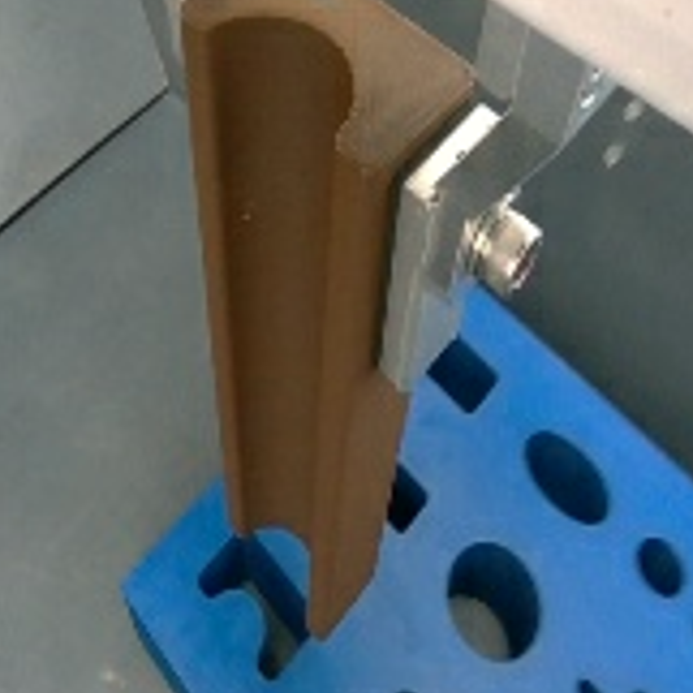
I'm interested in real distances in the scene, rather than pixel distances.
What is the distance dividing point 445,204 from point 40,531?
320mm

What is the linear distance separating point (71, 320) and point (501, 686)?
30.2 cm

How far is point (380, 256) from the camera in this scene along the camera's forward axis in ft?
0.390

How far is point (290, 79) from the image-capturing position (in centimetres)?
13.4

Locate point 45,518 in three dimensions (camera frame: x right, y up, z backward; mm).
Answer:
(-167, -72, -356)

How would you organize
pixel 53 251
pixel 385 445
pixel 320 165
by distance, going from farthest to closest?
pixel 53 251 > pixel 385 445 > pixel 320 165

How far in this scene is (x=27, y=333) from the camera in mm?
412

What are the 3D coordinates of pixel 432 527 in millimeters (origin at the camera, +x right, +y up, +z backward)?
(40, -65, -323)

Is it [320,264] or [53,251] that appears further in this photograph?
[53,251]

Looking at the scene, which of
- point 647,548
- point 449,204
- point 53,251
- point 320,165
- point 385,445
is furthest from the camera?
point 53,251

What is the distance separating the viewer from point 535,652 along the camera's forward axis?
0.984ft

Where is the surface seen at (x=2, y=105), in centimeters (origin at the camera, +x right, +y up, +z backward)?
(-23.8, 12.5, -44.7)

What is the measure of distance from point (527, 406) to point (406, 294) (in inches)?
10.08

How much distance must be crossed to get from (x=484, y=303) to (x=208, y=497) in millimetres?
176

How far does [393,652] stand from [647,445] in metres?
0.161

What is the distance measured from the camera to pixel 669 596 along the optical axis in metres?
0.335

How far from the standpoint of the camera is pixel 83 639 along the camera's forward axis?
32.9cm

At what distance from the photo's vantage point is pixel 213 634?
288 millimetres

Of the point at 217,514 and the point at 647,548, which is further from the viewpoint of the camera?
the point at 647,548

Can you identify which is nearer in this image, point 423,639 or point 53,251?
point 423,639

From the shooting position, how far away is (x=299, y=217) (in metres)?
0.153

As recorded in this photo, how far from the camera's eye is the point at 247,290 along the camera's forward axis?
0.549 feet

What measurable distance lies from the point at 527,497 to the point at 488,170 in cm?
24.6
